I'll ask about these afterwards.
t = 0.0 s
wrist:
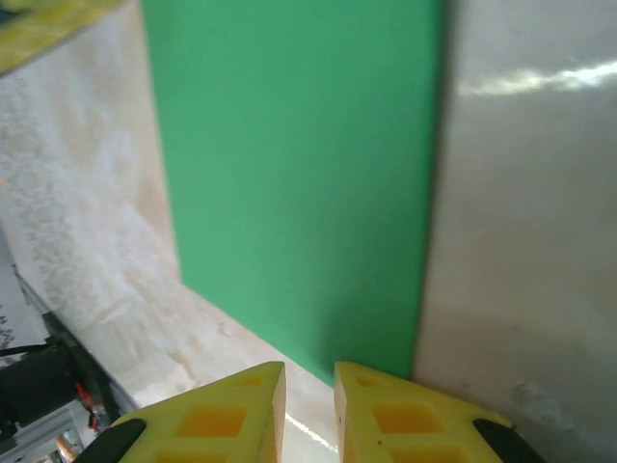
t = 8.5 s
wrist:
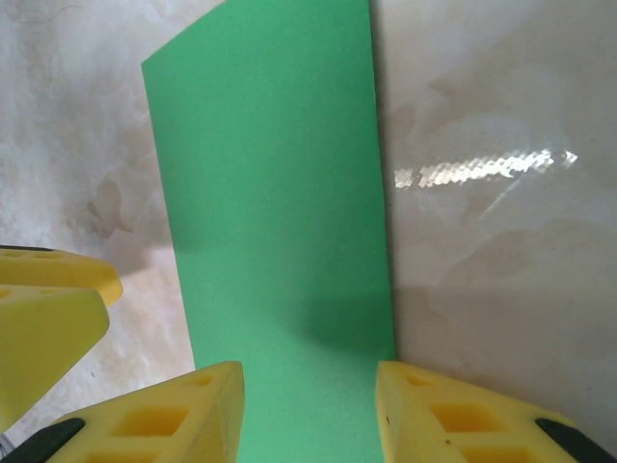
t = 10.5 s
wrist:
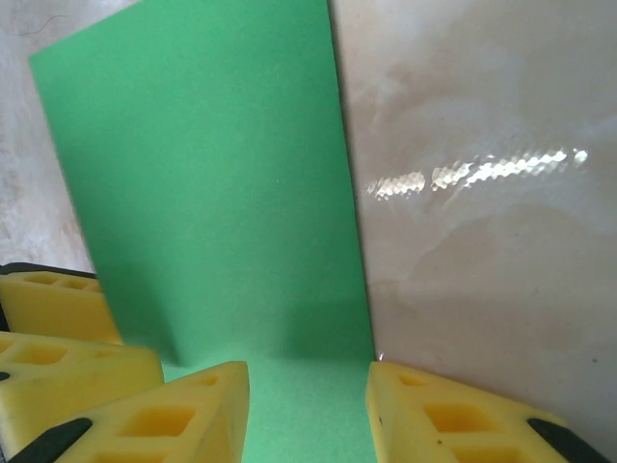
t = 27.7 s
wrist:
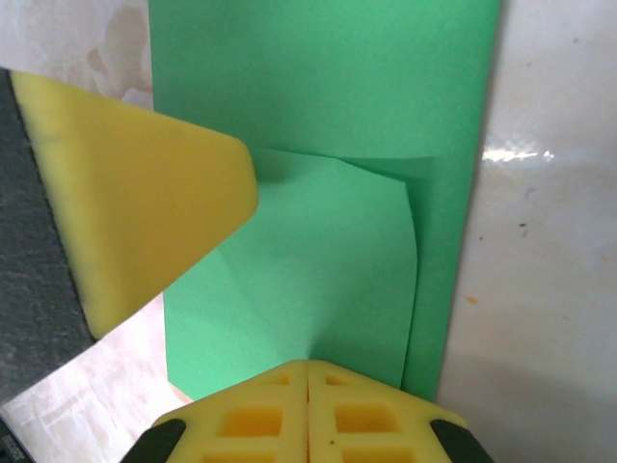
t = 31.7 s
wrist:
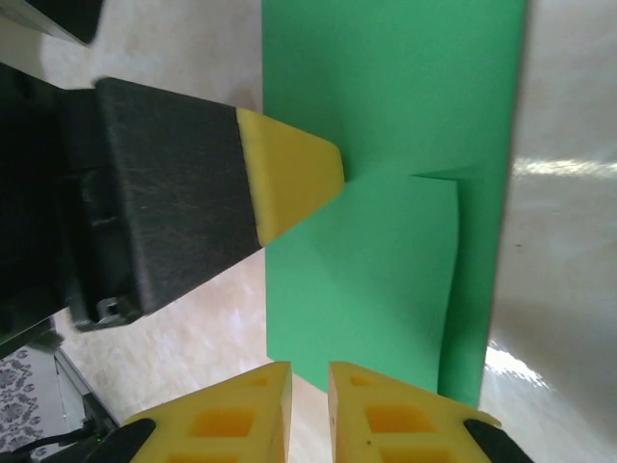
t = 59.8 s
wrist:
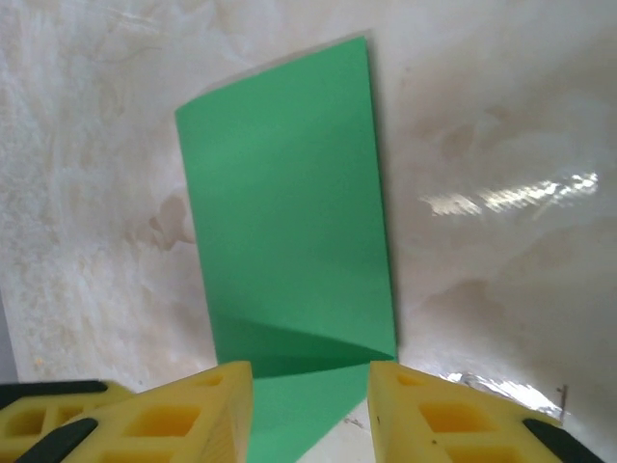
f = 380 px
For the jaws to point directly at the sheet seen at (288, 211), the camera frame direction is up.
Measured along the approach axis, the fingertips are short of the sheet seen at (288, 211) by 6.1 cm.
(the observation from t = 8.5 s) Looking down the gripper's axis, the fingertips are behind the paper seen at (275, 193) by 3.5 cm.
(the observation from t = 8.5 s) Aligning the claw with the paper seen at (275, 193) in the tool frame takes 1.0 cm to the left and 3.6 cm up.
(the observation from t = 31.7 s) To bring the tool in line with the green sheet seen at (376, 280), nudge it right.
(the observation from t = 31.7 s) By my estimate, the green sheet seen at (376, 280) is 12.4 cm from the camera.
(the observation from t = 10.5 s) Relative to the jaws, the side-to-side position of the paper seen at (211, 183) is 2.7 cm to the left.
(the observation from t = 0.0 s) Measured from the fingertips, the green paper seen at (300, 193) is 4.6 cm away.
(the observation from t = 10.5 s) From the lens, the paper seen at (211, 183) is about 10.4 cm away.
